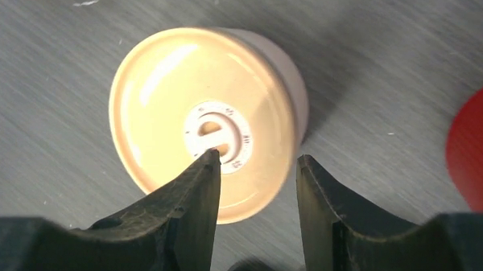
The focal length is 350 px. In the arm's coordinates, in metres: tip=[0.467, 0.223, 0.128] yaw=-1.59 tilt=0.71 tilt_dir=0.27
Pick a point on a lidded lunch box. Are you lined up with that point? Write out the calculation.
Lidded lunch box: pixel (168, 95)
Going straight down, the gripper lands at: (274, 139)
Offset right in the image ≈ -0.062 m
Offset up in the image ≈ 0.021 m
Image right, in the arm's axes = (cos(yaw), sin(yaw)) = (cos(-1.59), sin(-1.59)) = (-0.019, -1.000)
Image up, in the arm's axes = (-sin(yaw), cos(yaw)) = (1.000, -0.019)
Move = offset right * image right + offset up * image up = -0.062 * (-0.019, -1.000) + 0.021 * (1.000, -0.019) = (0.022, 0.062) m
New position = tip + move = (0.467, 0.223) + (0.022, 0.062) = (0.489, 0.285) m
Length of the move = sqrt(0.022^2 + 0.062^2) = 0.066 m
Lined up (within 0.02 m)? 0.066 >= 0.02, so no
